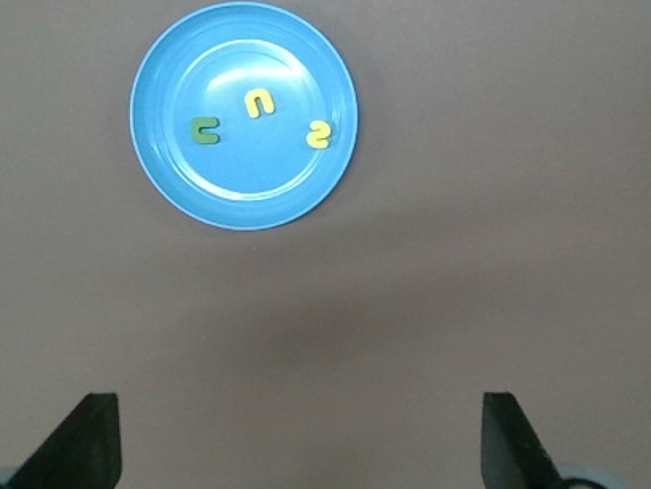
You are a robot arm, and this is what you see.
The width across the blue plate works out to 19.9 cm.
